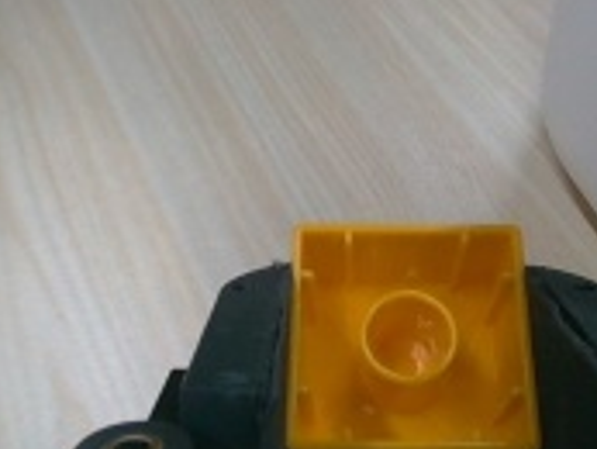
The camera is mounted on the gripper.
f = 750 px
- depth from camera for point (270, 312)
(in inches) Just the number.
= 3.5
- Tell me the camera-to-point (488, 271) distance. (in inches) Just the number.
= 3.9
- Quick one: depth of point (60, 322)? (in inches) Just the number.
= 7.3
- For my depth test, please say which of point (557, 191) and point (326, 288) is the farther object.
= point (557, 191)
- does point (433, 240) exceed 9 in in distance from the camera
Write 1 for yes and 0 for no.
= 0
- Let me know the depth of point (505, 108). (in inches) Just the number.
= 7.8
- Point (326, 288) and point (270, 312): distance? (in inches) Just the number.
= 0.8
